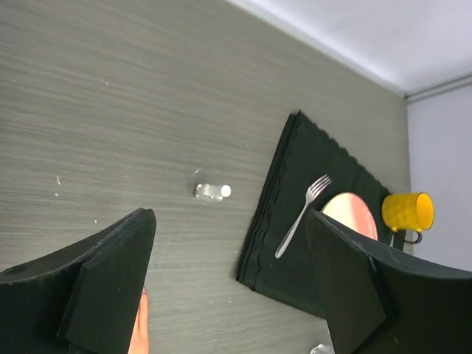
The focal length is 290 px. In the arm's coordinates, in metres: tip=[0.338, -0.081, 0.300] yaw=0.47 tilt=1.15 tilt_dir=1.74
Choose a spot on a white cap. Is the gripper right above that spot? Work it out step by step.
White cap: pixel (225, 189)
Where the gripper would land: (115, 224)
Offset right in the picture ≈ 0.128 m
Offset up in the picture ≈ 0.048 m
Picture right, in the arm's axes = (cos(yaw), sin(yaw)) = (cos(0.47), sin(0.47)) = (0.892, 0.453)
Picture up, in the arm's axes = (-sin(yaw), cos(yaw)) = (-0.453, 0.892)
Move = offset right × picture right + offset up × picture up = 0.128 × (0.892, 0.453) + 0.048 × (-0.453, 0.892) = (0.092, 0.101) m
New position = tip + move = (0.338, -0.081) + (0.092, 0.101) = (0.430, 0.020) m
Distance to move = √(0.092² + 0.101²) = 0.137 m
Lined up (within 0.02 m)? 0.137 ≥ 0.02, so no
